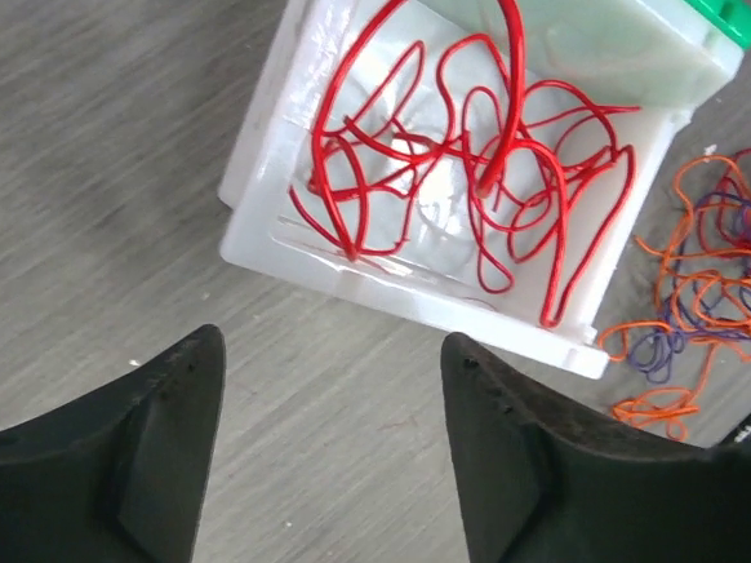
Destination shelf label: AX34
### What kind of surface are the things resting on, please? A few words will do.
A greyish, wood-look surface

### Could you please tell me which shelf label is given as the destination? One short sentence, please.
The destination shelf label is AX34.

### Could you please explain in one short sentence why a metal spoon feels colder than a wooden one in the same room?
Metal conducts heat away from your hand faster than wood does.

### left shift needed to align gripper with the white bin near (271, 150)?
Yes

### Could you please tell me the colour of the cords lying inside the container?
Bright red

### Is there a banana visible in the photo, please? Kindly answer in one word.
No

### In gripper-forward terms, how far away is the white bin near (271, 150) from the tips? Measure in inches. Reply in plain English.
1.0 inches forward.

